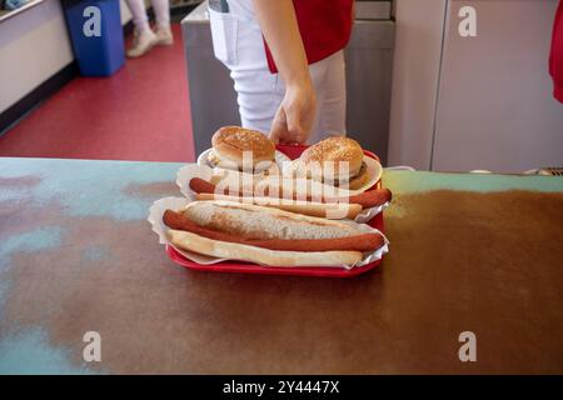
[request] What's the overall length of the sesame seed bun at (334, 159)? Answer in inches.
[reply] 3.5
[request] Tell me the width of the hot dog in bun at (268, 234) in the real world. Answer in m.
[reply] 0.066
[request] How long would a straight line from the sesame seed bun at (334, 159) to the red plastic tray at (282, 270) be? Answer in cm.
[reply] 20.2
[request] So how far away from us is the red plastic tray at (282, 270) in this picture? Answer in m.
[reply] 1.052
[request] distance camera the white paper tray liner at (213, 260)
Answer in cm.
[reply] 106.7
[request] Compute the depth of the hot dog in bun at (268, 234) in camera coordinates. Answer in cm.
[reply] 107.6
